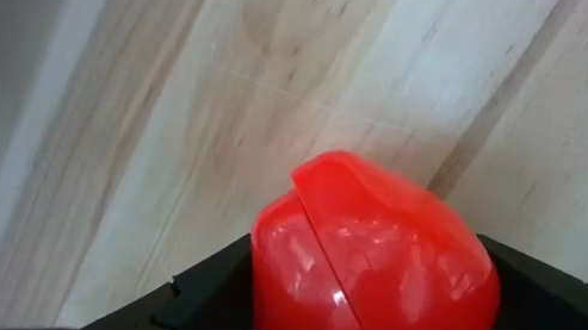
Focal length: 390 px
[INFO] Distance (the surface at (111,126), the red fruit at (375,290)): 0.085 m
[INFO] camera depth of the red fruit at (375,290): 0.075 m
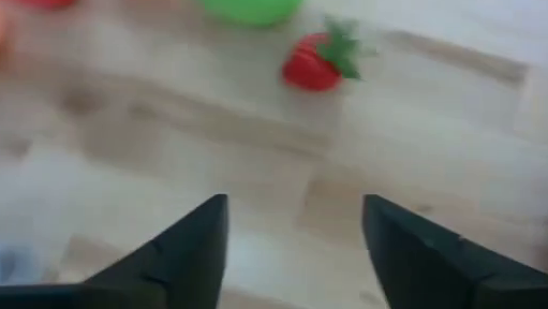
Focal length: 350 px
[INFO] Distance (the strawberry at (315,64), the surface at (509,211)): 0.141 m
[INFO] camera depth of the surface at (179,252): 0.068 m
